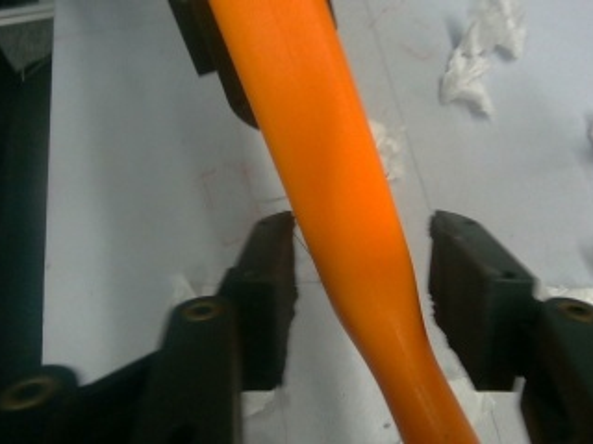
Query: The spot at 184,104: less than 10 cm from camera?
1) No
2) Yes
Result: 1
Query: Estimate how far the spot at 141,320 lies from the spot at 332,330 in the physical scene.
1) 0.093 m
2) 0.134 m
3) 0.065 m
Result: 1
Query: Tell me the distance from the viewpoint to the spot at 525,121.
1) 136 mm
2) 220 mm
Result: 2
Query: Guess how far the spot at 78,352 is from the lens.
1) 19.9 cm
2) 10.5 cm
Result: 1
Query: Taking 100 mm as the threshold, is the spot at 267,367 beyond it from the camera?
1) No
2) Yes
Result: 1
